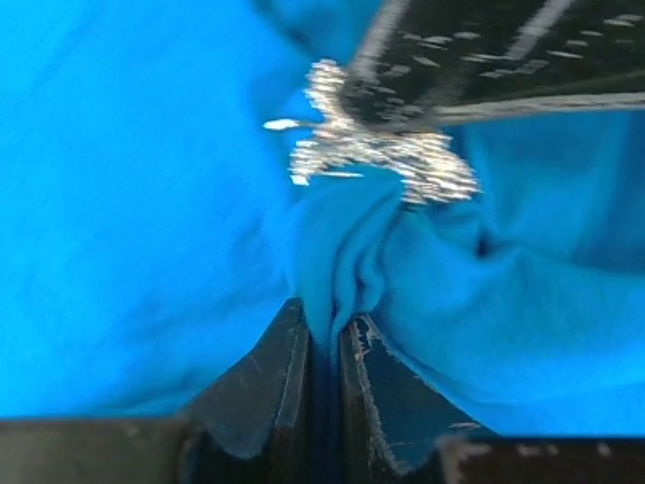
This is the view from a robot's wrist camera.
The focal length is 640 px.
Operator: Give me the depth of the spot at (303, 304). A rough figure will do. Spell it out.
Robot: fourteen centimetres
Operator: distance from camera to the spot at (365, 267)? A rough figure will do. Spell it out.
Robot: fifteen centimetres
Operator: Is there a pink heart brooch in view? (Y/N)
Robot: N
